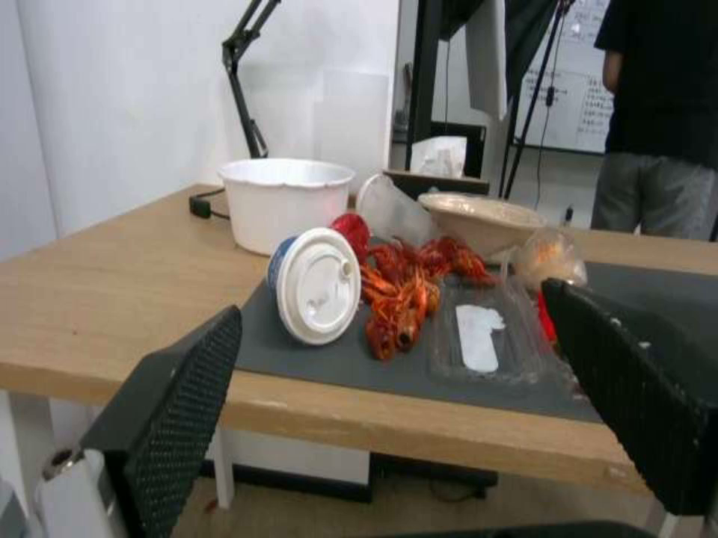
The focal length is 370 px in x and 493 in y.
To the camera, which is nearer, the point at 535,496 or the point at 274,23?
the point at 274,23

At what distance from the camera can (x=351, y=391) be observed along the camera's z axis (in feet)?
1.019

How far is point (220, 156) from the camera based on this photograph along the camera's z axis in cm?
90.3

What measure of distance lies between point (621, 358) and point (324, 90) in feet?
2.597

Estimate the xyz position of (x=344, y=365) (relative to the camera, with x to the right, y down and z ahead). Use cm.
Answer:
(-1.7, 6.2, 33.8)

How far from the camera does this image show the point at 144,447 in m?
0.072

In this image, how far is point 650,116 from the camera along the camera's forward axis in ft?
3.888

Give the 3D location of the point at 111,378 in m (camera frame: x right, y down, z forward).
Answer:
(-0.208, 0.063, 0.298)

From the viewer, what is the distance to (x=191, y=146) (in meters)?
0.901

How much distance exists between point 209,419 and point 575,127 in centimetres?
294.8

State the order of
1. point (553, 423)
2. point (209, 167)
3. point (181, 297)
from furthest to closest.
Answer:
1. point (209, 167)
2. point (181, 297)
3. point (553, 423)

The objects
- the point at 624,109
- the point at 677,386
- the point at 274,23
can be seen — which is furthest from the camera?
the point at 624,109

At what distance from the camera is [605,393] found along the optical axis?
0.304ft

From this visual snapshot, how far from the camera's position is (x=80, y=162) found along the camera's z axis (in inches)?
36.84

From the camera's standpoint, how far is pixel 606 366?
91mm

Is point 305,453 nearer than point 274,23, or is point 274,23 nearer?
point 274,23

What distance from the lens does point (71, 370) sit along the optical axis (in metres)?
0.300

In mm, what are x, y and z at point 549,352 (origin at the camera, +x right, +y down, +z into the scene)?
(167, 51, 330)

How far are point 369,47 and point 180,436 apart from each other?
0.830 metres

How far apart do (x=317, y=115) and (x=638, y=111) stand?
1.086m

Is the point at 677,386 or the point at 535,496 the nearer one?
the point at 677,386

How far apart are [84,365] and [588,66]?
2921mm

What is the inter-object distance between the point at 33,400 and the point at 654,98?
1.610 metres
